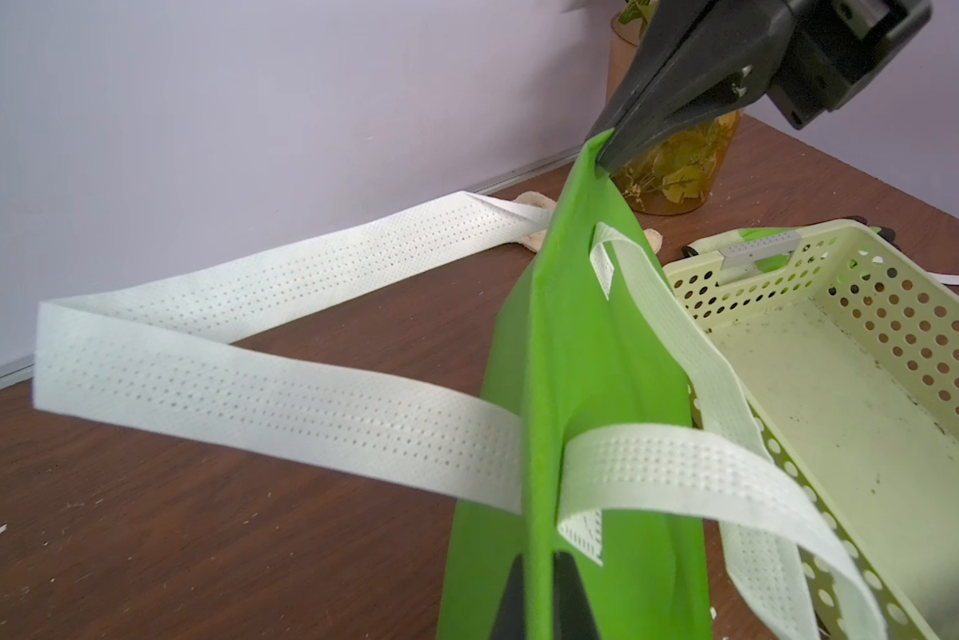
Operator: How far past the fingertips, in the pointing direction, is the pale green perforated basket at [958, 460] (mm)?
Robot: The pale green perforated basket at [958, 460]: 182 millimetres.
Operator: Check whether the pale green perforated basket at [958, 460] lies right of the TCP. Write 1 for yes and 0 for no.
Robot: 1
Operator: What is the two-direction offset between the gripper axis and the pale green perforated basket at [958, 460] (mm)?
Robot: It's 332 millimetres to the right and 150 millimetres down in the gripper's frame.
